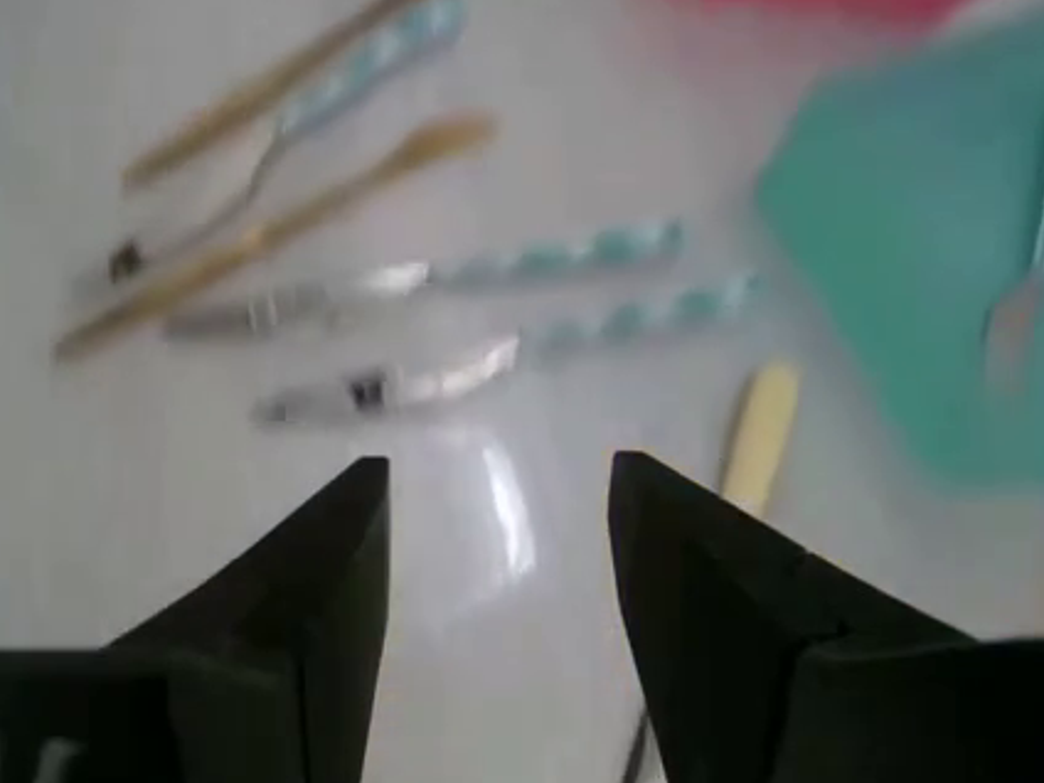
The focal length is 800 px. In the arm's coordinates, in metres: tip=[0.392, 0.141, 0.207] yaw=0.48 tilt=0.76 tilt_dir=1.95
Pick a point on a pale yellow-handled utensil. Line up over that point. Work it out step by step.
Pale yellow-handled utensil: at (444, 139)
Where the gripper would land: (386, 622)
Gap right in the picture ≈ 0.021 m
Gap up in the picture ≈ 0.218 m
Picture right, in the arm's axes = (cos(yaw), sin(yaw)) = (cos(0.48), sin(0.48)) = (0.887, 0.462)
Picture up, in the arm's axes = (-sin(yaw), cos(yaw)) = (-0.462, 0.887)
Move = gap right × picture right + gap up × picture up = 0.021 × (0.887, 0.462) + 0.218 × (-0.462, 0.887) = (-0.082, 0.203) m
Goal = tip + move = (0.392, 0.141) + (-0.082, 0.203) = (0.310, 0.344) m
Length of the move = √((-0.082)² + 0.203²) = 0.219 m
Already lined up (within 0.02 m)? 0.219 ≥ 0.02, so no
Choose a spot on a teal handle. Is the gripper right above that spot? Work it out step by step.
Teal handle: at (429, 23)
Where the gripper would land: (386, 622)
Gap right in the picture ≈ 0.014 m
Gap up in the picture ≈ 0.284 m
Picture right, in the arm's axes = (cos(yaw), sin(yaw)) = (cos(0.48), sin(0.48)) = (0.887, 0.462)
Picture up, in the arm's axes = (-sin(yaw), cos(yaw)) = (-0.462, 0.887)
Move = gap right × picture right + gap up × picture up = 0.014 × (0.887, 0.462) + 0.284 × (-0.462, 0.887) = (-0.119, 0.258) m
Goal = tip + move = (0.392, 0.141) + (-0.119, 0.258) = (0.273, 0.399) m
Length of the move = √((-0.119)² + 0.258²) = 0.284 m
Lined up (within 0.02 m)? 0.284 ≥ 0.02, so no
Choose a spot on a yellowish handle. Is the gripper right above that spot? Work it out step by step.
Yellowish handle: at (766, 414)
Where the gripper would land: (386, 622)
Gap right in the picture ≈ 0.165 m
Gap up in the picture ≈ 0.090 m
Picture right, in the arm's axes = (cos(yaw), sin(yaw)) = (cos(0.48), sin(0.48)) = (0.887, 0.462)
Picture up, in the arm's axes = (-sin(yaw), cos(yaw)) = (-0.462, 0.887)
Move = gap right × picture right + gap up × picture up = 0.165 × (0.887, 0.462) + 0.090 × (-0.462, 0.887) = (0.105, 0.156) m
Goal = tip + move = (0.392, 0.141) + (0.105, 0.156) = (0.497, 0.297) m
Length of the move = √(0.105² + 0.156²) = 0.188 m
Lined up (within 0.02 m)? 0.188 ≥ 0.02, so no
